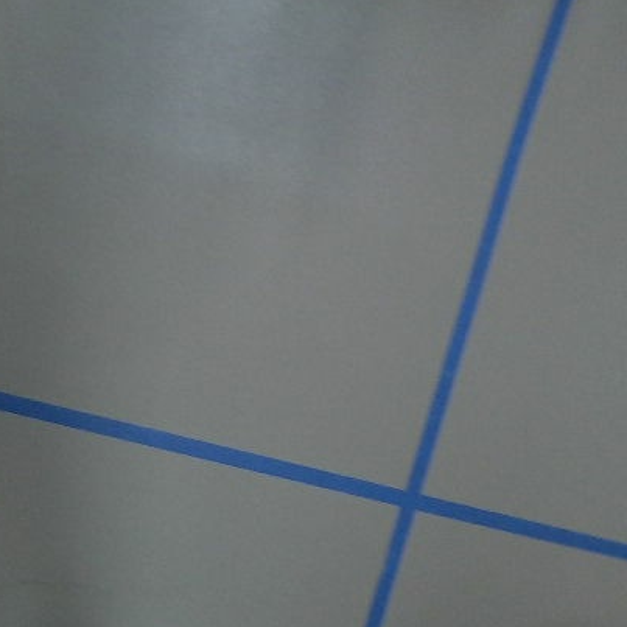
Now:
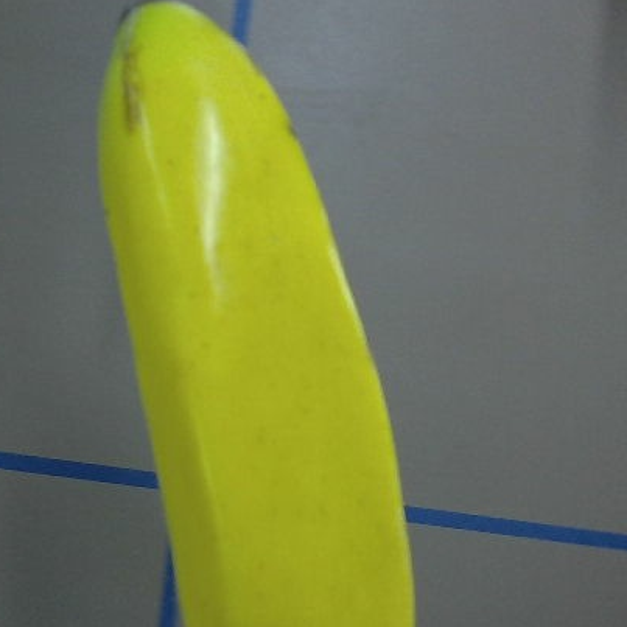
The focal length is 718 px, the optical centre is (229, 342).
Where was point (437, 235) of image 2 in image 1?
[16, 72]
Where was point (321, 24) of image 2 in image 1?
out of view
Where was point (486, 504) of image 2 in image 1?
[36, 386]
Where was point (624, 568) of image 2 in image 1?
[191, 476]
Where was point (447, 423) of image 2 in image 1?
[1, 289]
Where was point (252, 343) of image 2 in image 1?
out of view
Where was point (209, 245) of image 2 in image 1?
out of view
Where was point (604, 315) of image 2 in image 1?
[204, 191]
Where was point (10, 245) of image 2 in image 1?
out of view
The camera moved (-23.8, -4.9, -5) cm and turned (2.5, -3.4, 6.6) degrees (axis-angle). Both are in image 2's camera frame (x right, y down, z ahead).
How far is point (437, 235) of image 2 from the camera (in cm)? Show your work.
Match in image 1: (16, 72)
Lens distortion: small
Without the rotation = (16, 72) rotated by (-2.5, 3.4, -6.6) degrees = (37, 134)
Disparity in x = 37 - 437 = -400 px
Pixels from centre = 37 - 229 = -192 px
Depth = (focal length * move right - pixels from centre * move ahead) / disparity = (718 * (-23.8) - (-192) * (-5)) / (-400) = (-17088.4 - 960) / (-400) = -18048.4 / (-400) = 45.1 cm
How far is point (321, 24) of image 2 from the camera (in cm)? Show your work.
Match in image 1: out of view, so can't triangulate
Depth by eye: about 44.8 cm
